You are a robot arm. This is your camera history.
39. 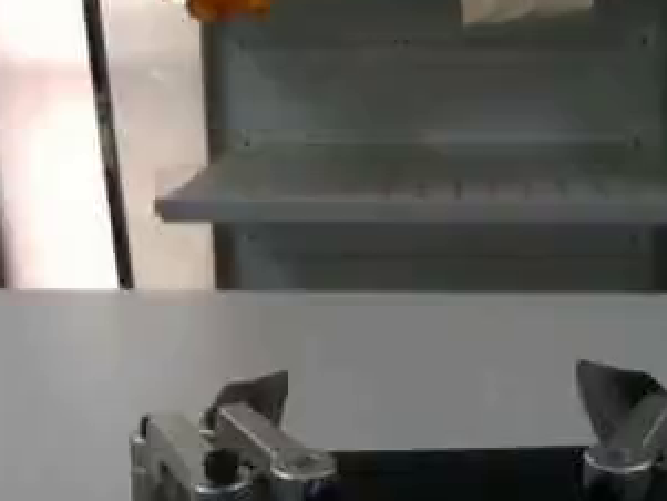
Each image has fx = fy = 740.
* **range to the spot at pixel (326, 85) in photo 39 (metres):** 1.49
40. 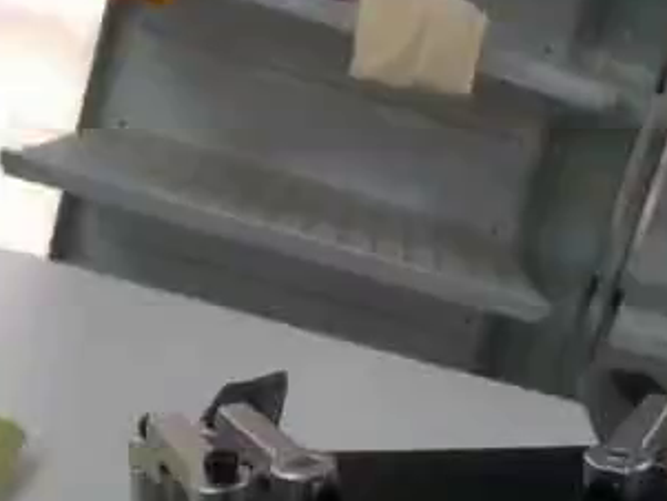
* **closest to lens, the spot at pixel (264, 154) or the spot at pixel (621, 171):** spot at pixel (621, 171)
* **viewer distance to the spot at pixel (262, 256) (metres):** 1.58
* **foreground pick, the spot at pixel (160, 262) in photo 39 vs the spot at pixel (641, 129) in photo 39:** spot at pixel (641, 129) in photo 39
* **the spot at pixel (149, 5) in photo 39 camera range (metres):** 1.72
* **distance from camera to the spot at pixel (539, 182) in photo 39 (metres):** 1.20
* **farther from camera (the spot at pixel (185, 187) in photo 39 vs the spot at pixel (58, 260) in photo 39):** spot at pixel (58, 260) in photo 39
